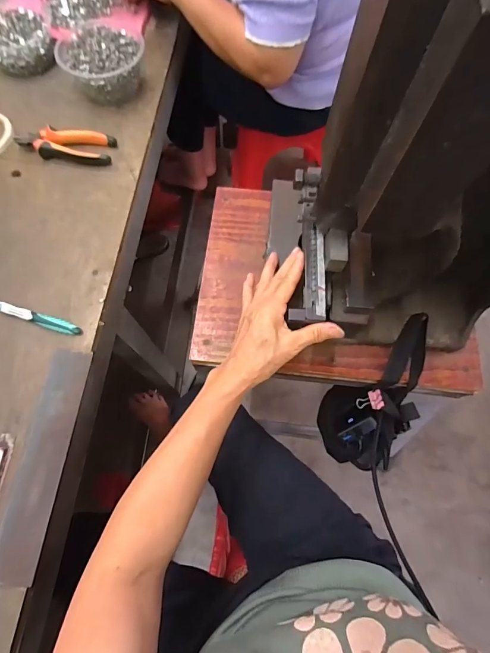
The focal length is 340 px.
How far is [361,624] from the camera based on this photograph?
26.1 cm

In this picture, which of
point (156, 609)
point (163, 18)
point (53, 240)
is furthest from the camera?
point (163, 18)

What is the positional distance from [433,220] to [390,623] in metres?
0.307

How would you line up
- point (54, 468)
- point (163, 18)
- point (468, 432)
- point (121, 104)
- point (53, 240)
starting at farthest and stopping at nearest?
point (468, 432) > point (163, 18) > point (121, 104) > point (53, 240) > point (54, 468)

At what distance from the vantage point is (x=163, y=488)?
1.033ft

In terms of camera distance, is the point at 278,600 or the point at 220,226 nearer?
the point at 278,600

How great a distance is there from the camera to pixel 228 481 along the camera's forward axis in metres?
0.523

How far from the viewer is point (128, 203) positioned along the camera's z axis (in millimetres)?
514

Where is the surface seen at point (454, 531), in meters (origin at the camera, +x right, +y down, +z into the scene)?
(0.614, 0.602, 1.000)

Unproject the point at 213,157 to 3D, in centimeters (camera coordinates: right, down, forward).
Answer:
(-10.6, -57.5, 115.9)

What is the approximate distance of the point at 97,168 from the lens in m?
0.531

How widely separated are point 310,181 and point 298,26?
441 millimetres

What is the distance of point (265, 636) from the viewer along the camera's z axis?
10.81 inches

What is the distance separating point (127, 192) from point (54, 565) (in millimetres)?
498

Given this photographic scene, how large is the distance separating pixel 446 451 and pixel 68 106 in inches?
50.51

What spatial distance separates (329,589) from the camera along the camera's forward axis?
411 millimetres

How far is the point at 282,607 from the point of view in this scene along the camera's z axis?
1.270ft

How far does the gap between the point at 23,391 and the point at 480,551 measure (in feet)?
4.049

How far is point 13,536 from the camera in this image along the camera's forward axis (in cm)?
36.2

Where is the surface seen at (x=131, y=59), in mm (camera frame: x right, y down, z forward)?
(-180, -423, 541)

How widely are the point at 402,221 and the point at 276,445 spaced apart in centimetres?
38.9

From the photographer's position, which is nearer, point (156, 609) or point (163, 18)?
point (156, 609)

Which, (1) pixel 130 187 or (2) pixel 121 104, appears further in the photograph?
(2) pixel 121 104
